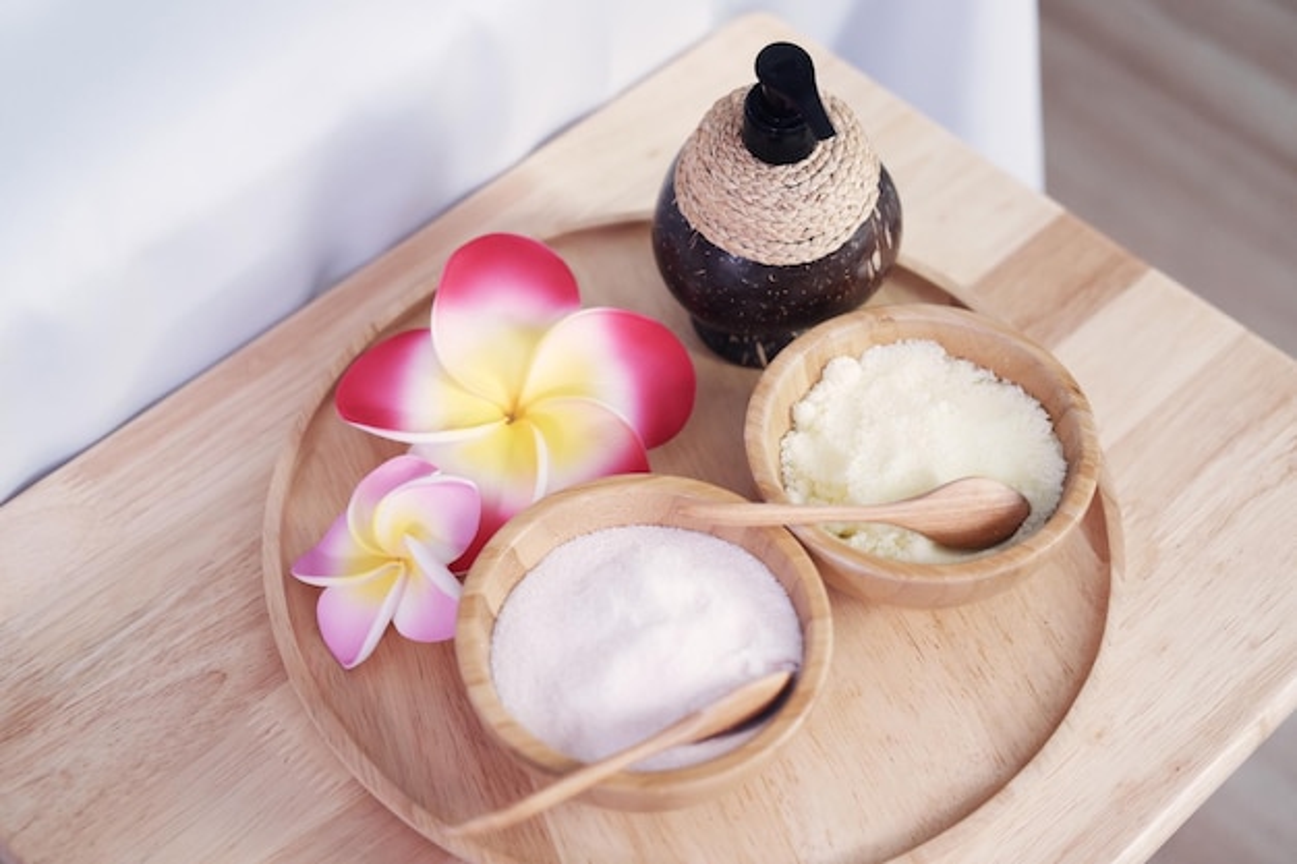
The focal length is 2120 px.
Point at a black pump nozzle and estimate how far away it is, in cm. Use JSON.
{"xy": [784, 106], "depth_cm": 65.3}
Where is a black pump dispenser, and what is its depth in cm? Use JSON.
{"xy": [775, 212], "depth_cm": 66.3}
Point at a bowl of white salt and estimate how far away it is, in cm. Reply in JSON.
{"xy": [639, 637], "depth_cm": 62.1}
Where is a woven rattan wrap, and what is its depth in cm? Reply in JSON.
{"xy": [775, 191], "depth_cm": 66.0}
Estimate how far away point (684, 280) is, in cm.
69.7
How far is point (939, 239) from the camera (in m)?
0.782
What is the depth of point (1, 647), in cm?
68.4
